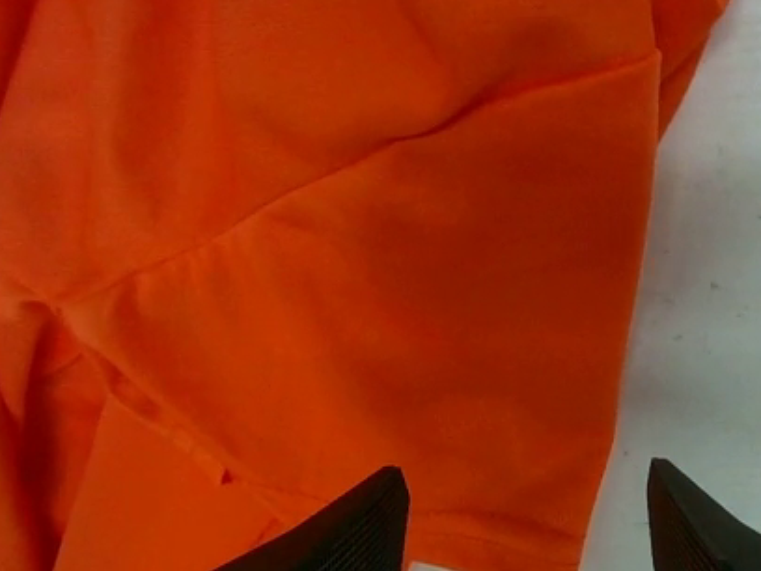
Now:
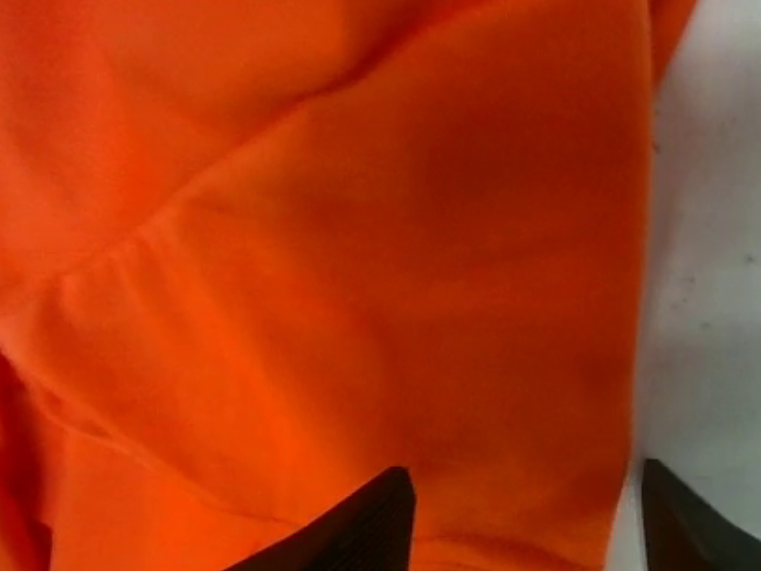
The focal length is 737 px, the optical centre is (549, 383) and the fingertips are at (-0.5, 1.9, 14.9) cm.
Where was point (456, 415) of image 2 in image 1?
[472, 405]
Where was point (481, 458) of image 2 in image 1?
[490, 442]
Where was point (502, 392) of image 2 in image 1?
[513, 387]
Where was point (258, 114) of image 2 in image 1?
[349, 151]
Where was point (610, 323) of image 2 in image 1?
[605, 333]
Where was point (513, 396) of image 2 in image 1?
[522, 391]
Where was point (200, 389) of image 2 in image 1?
[244, 380]
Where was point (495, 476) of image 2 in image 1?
[499, 457]
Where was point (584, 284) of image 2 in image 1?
[587, 301]
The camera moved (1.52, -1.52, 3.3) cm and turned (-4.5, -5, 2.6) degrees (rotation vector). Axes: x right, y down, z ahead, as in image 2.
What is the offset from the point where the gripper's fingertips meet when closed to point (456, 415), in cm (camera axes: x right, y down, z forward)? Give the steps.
In image 1: (472, 405)
Lens distortion: small
Without the rotation = (472, 405) rotated by (4.5, 5, -2.6) degrees = (536, 349)
Disparity in x = 536 - 456 = 80 px
Pixels from centre = 536 - 549 = -13 px
Depth = (focal length * move right - pixels from centre * move ahead) / disparity = (737 * 1.52 - (-13) * 3.3) / 80 = (1120.24 - (-42.9)) / 80 = 1163.14 / 80 = 14.5 cm
Right of the camera = (x - centre x) * depth / focal length = (456 - 549) * 14.5 / 737 = -1.8 cm
Down from the camera = (y - centre y) * depth / focal length = (415 - 383) * 14.5 / 737 = 0.6 cm
Offset = (right, down, depth) - fingertips = (-1.8, 0.6, 14.5) - (-0.5, 1.9, 14.9) = (-1.3, -1.3, -0.4) cm
Between the fingers? maybe
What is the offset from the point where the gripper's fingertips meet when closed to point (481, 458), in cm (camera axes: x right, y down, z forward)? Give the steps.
In image 1: (490, 442)
Lens distortion: small
Without the rotation = (490, 442) rotated by (4.5, 5, -2.6) degrees = (556, 385)
Disparity in x = 556 - 481 = 75 px
Pixels from centre = 556 - 549 = 7 px
Depth = (focal length * move right - pixels from centre * move ahead) / disparity = (737 * 1.52 - 7 * 3.3) / 75 = (1120.24 - 23.1) / 75 = 1097.14 / 75 = 14.6 cm
Right of the camera = (x - centre x) * depth / focal length = (481 - 549) * 14.6 / 737 = -1.3 cm
Down from the camera = (y - centre y) * depth / focal length = (458 - 383) * 14.6 / 737 = 1.5 cm
Offset = (right, down, depth) - fingertips = (-1.3, 1.5, 14.6) - (-0.5, 1.9, 14.9) = (-0.8, -0.4, -0.3) cm
Between the fingers? yes
